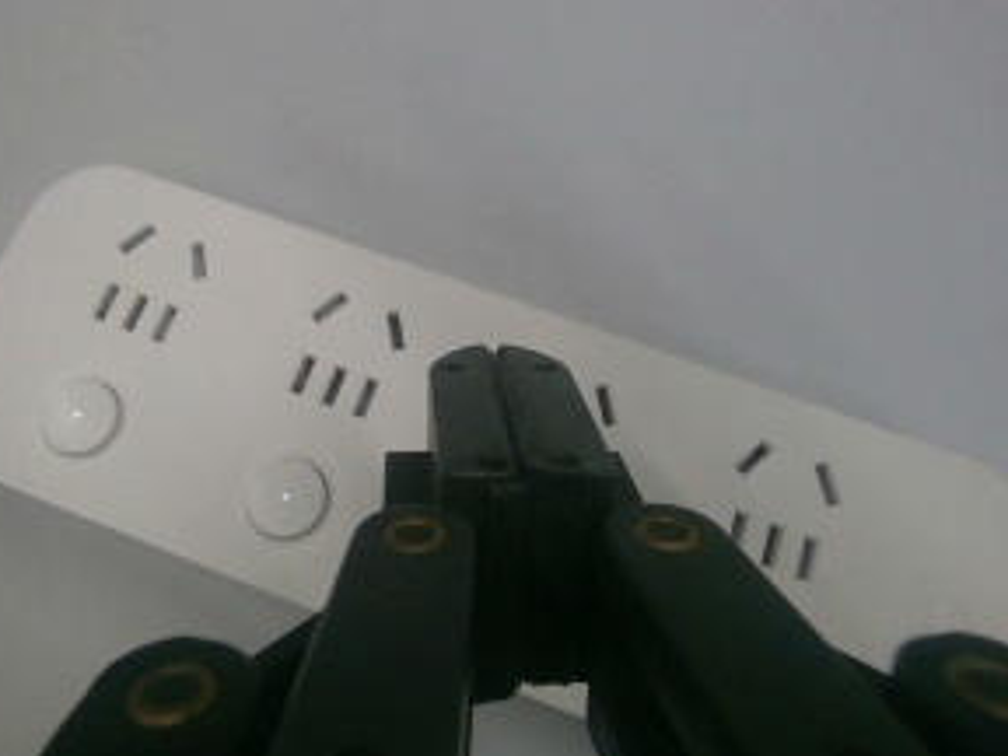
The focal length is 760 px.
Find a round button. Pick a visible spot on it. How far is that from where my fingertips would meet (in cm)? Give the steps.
Where the fingertips would meet: pixel (468, 404), depth ≈ 11.2 cm
Round button: pixel (82, 404), depth ≈ 14.3 cm
Forward = object depth - fingertip depth = 14.3 - 11.2 = 3.1 cm
Right of the fingertips ≈ -7.0 cm
Down from the fingertips ≈ 0.2 cm
Total distance = √(forward² + right² + down²) = √(3.1² + (-7.0)² + 0.2²) = 7.7 cm
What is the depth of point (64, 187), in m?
0.159
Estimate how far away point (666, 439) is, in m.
0.140
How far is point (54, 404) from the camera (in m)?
0.143
